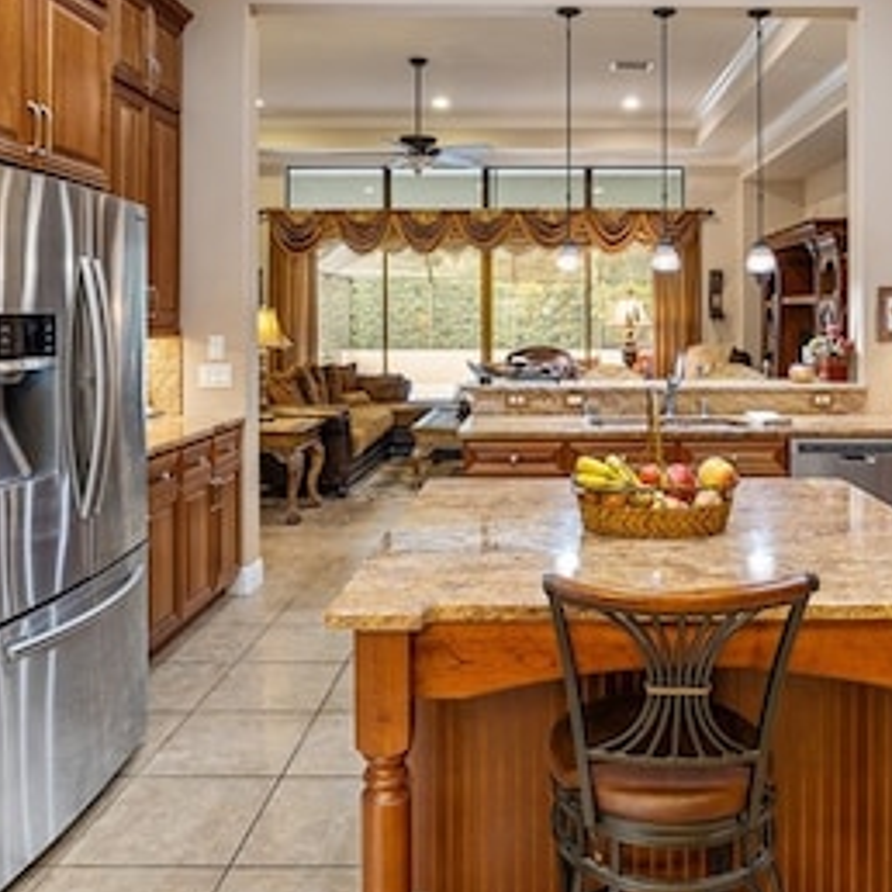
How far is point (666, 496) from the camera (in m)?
2.21
